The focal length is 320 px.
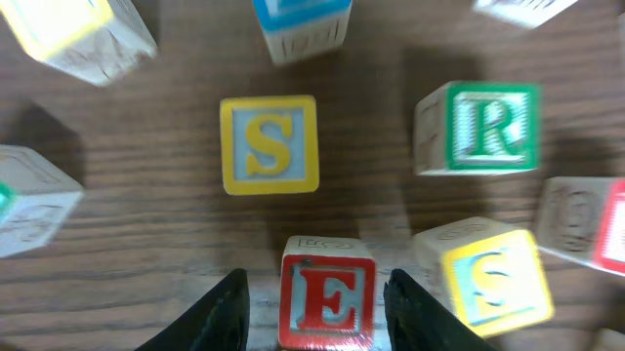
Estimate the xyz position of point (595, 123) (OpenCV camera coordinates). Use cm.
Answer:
(11.7, -2.2, 13.1)

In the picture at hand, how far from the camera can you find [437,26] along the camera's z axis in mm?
130

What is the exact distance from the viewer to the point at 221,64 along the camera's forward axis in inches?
5.10

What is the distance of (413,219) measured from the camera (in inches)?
5.13

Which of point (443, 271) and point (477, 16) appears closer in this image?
point (443, 271)

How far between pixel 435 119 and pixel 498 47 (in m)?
0.054

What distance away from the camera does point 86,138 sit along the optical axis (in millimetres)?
129

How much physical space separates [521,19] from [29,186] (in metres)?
0.195

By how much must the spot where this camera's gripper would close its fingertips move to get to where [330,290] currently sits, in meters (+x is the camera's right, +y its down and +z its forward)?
(0.006, 0.002, 0.002)

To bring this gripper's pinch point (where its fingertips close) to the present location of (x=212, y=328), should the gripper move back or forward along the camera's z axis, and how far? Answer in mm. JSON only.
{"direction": "back", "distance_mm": 31}

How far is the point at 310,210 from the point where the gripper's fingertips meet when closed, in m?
0.040

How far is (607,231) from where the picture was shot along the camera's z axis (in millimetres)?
101

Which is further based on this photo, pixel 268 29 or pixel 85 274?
pixel 85 274

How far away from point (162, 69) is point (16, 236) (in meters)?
0.080

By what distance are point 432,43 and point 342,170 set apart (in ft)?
0.211

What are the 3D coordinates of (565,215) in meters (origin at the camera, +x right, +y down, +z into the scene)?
(0.093, 0.015, 0.116)

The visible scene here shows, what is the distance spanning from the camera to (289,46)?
11.4cm

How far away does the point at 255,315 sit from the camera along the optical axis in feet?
0.426

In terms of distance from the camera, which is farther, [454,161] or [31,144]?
[31,144]

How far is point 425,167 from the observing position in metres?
0.117

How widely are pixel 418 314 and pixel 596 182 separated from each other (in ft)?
0.287

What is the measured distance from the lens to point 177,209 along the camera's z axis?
5.10 inches

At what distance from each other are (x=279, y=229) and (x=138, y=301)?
6.6 cm

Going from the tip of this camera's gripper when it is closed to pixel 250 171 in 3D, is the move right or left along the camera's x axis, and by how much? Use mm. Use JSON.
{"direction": "left", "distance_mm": 19}

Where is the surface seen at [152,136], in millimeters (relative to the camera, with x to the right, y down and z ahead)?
(-66, -16, 129)
